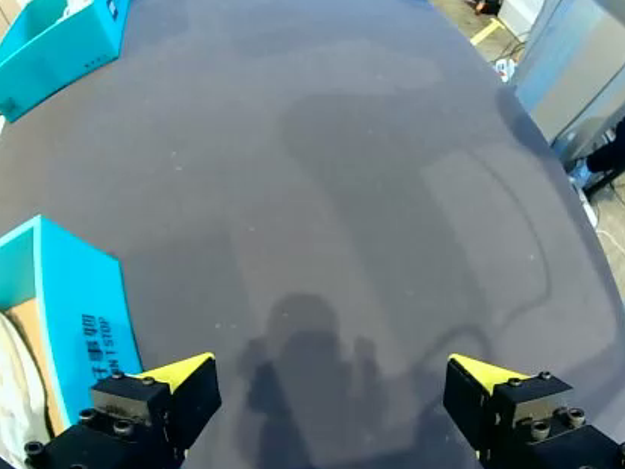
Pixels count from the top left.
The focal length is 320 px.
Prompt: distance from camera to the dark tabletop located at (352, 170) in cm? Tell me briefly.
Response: The dark tabletop located at (352, 170) appears at a camera distance of 37.6 centimetres.

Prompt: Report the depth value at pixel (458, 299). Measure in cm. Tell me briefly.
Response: The camera sees pixel (458, 299) at a depth of 32.5 centimetres.

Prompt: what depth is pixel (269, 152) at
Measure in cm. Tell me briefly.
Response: From the lens, pixel (269, 152) is about 38.4 centimetres away.

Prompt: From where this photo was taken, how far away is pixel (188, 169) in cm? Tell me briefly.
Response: From the viewpoint of this photo, pixel (188, 169) is 37.5 centimetres away.

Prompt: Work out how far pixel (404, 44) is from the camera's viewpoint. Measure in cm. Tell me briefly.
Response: The distance between the lens and pixel (404, 44) is 46.4 centimetres.

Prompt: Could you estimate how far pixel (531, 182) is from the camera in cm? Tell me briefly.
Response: In this image, the depth of pixel (531, 182) is roughly 37.7 centimetres.

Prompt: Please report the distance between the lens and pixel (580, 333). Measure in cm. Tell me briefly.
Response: The depth of pixel (580, 333) is 30.5 centimetres.

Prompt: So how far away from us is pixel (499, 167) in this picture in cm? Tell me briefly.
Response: The estimated depth of pixel (499, 167) from the camera is 38.4 centimetres.

